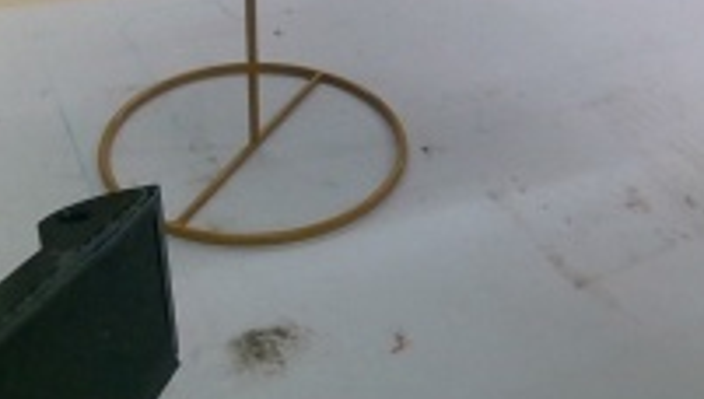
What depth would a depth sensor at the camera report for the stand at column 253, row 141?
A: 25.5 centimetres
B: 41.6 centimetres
B
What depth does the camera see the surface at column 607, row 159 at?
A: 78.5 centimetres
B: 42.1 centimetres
B
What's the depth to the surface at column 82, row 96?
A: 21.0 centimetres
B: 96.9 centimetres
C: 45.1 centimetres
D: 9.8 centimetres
C
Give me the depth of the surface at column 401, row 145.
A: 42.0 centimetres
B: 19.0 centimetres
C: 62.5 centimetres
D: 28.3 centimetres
A
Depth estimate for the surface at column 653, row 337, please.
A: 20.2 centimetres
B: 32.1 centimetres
B
